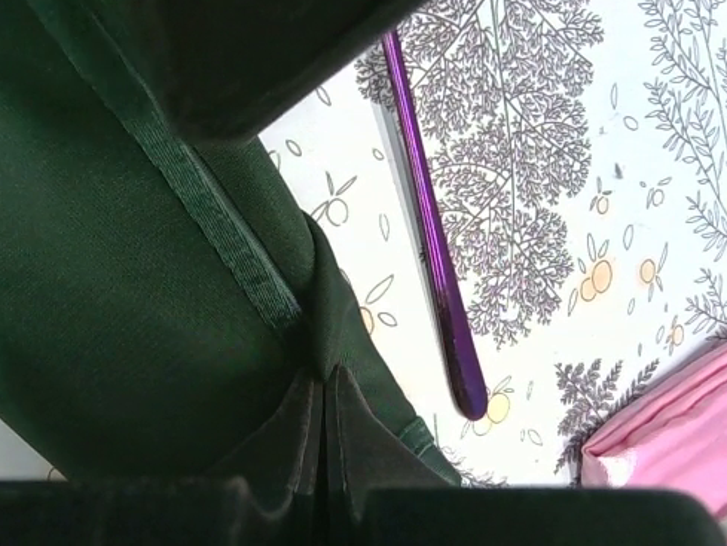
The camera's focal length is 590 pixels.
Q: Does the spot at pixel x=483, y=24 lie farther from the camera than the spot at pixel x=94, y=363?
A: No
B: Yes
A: B
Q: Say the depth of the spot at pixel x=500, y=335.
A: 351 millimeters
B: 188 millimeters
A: B
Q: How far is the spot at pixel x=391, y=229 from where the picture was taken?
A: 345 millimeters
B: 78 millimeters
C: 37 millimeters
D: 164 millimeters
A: D
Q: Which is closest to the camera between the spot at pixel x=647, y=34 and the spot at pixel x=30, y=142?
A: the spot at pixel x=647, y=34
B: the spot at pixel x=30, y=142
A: B
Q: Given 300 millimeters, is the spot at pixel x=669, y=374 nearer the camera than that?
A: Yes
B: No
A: A
